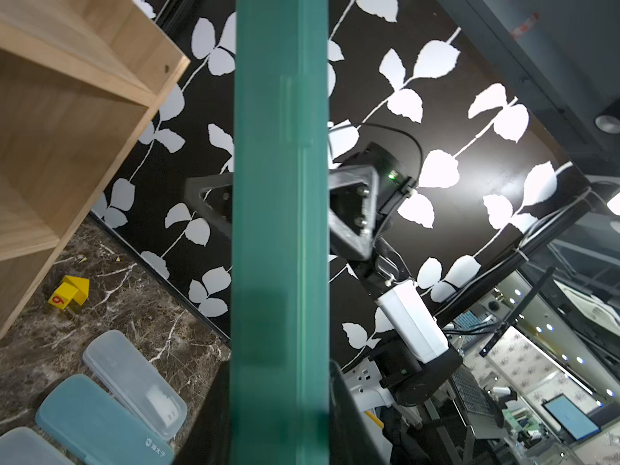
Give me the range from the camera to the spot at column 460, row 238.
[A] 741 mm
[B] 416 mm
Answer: A
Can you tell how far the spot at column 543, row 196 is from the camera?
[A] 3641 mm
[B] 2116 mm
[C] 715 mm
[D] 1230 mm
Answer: C
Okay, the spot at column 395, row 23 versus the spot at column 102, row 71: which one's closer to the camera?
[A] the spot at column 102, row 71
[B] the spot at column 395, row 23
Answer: A
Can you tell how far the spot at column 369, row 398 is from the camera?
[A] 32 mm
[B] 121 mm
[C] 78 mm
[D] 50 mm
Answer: C
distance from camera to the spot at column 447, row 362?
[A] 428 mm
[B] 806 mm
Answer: A
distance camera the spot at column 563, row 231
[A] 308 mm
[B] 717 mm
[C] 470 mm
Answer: B
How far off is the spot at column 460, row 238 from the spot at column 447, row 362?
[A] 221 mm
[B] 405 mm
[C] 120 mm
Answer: B
